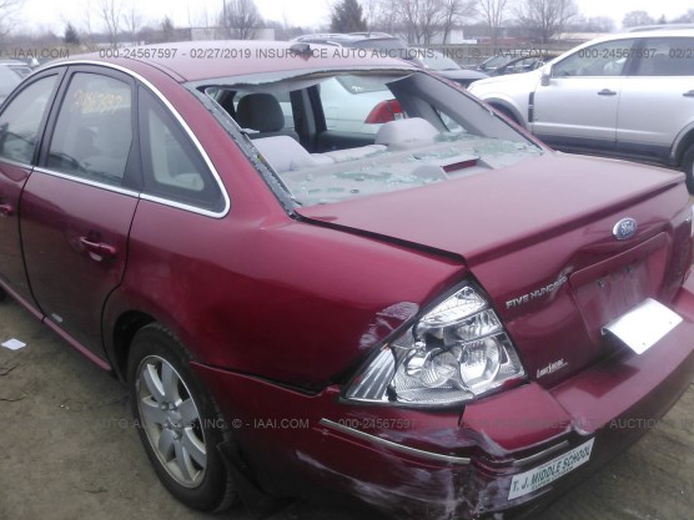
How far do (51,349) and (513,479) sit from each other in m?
3.02

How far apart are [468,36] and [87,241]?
4888 centimetres

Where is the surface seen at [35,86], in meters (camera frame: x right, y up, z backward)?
(-1.60, 0.89, -3.38)

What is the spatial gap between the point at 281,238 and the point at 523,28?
41.0 metres

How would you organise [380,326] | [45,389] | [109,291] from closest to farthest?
[380,326]
[109,291]
[45,389]

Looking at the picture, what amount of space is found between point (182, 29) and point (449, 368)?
3736 centimetres

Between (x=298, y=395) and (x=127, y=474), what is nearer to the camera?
(x=298, y=395)

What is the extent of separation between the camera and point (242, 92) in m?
2.90

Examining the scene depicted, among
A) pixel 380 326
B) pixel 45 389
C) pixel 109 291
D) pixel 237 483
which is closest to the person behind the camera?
pixel 380 326

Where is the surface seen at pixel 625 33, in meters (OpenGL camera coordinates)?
(3.26, 2.66, -7.92)

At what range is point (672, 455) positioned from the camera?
9.03 feet

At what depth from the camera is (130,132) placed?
259 cm

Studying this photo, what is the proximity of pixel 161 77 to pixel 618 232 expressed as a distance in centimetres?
169

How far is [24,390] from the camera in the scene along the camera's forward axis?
11.1 ft

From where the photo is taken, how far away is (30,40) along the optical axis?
47456mm

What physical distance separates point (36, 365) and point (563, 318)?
2.93 m

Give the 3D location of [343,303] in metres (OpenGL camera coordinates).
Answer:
(-0.01, -0.11, -1.72)

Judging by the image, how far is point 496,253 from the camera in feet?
5.72

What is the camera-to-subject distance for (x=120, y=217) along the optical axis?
244 cm

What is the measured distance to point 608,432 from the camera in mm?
1902

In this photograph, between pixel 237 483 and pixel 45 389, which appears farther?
pixel 45 389

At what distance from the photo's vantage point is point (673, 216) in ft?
7.65
